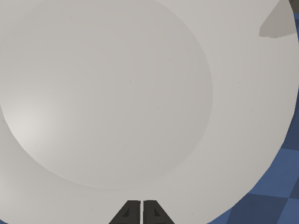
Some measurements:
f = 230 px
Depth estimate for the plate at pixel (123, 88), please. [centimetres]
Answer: Roughly 16.0 centimetres from the viewpoint.
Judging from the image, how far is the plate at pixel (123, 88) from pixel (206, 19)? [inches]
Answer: Around 2.8 inches.
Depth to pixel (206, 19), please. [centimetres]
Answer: Close to 14.0 centimetres.
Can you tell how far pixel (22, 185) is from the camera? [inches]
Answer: Maybe 7.2 inches.
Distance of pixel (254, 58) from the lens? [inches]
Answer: It's roughly 5.7 inches from the lens.
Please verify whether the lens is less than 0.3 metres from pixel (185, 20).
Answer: yes
